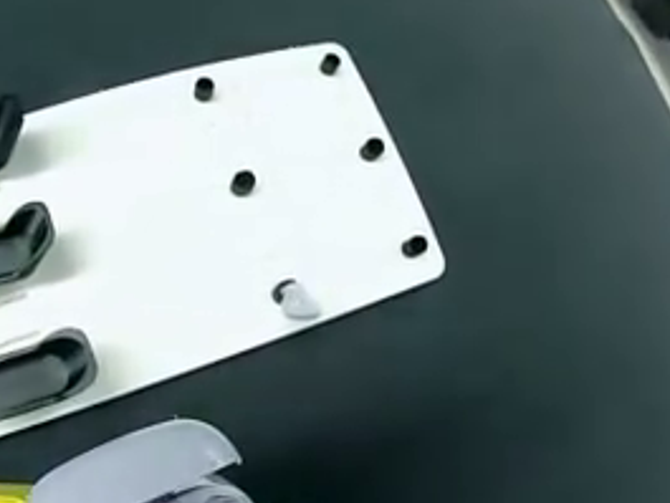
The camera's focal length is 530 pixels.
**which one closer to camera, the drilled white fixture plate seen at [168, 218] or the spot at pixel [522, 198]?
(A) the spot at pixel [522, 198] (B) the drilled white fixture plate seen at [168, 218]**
B

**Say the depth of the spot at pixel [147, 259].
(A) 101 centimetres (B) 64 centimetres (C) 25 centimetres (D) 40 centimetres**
C

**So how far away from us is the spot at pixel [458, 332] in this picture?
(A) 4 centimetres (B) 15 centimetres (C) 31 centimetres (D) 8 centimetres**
C

